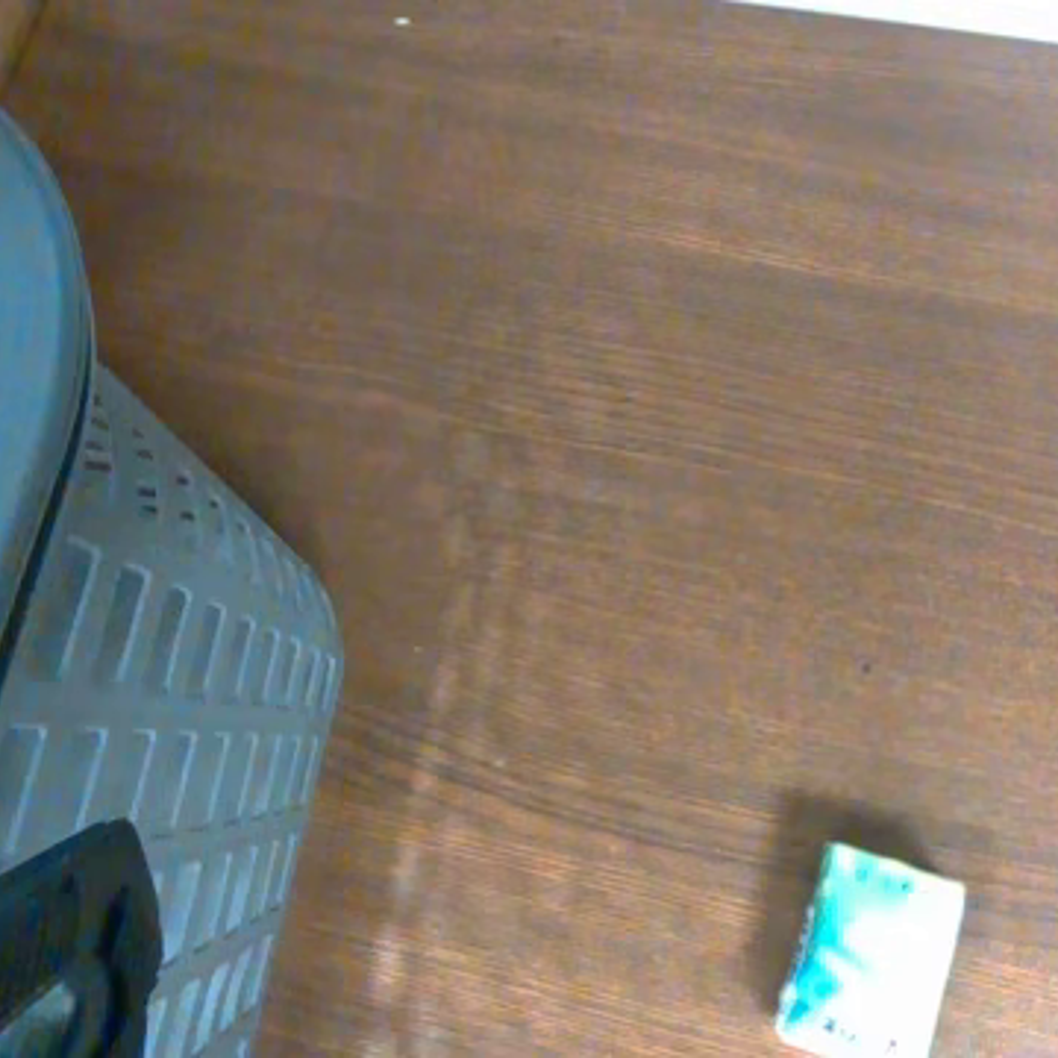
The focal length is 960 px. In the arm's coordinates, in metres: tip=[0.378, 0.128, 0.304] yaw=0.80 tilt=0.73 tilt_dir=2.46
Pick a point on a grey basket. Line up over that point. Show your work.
Grey basket: pixel (16, 633)
Where the gripper would land: (690, 816)
Offset right in the picture ~ -0.103 m
Offset up in the picture ~ 0.031 m
Picture right, in the arm's axes = (cos(yaw), sin(yaw)) = (cos(0.80), sin(0.80)) = (0.697, 0.717)
Picture up, in the arm's axes = (-sin(yaw), cos(yaw)) = (-0.717, 0.697)
Move = offset right * picture right + offset up * picture up = -0.103 * (0.697, 0.717) + 0.031 * (-0.717, 0.697) = (-0.094, -0.052) m
Target = tip + move = (0.378, 0.128) + (-0.094, -0.052) = (0.284, 0.076) m
Distance to move = sqrt((-0.094)**2 + (-0.052)**2) = 0.107 m
Already lined up (within 0.02 m)? 0.107 >= 0.02, so no
